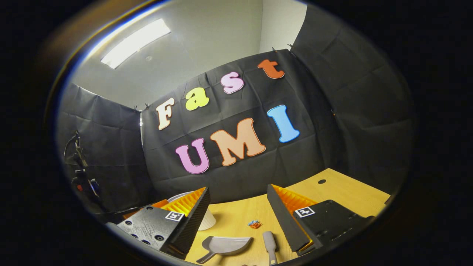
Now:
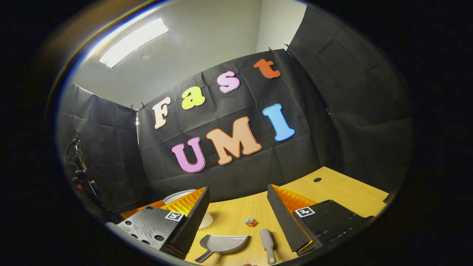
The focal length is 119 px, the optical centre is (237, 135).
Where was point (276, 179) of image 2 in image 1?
[281, 180]
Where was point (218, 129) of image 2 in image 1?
[222, 130]
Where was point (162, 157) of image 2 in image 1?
[166, 158]
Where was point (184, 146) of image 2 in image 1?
[188, 147]
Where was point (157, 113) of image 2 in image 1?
[161, 114]
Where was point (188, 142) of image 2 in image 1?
[192, 143]
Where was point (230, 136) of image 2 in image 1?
[235, 137]
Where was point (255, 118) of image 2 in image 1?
[260, 119]
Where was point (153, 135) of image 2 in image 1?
[157, 136]
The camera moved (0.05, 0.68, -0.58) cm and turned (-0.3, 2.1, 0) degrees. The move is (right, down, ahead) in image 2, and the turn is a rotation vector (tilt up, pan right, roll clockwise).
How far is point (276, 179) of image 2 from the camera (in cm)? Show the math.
Same point in image 1: (281, 180)
Lens distortion: too large to triangulate
Estimated depth ~ 86.4 cm
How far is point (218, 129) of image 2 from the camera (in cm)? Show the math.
Same point in image 1: (222, 130)
Lens distortion: small
Corrected for the turn = (222, 130) rotated by (0.3, -2.1, 0) degrees = (218, 129)
Disparity in x = 218 - 218 = 0 px, too small to triangulate
Estimated depth ~ 95.3 cm
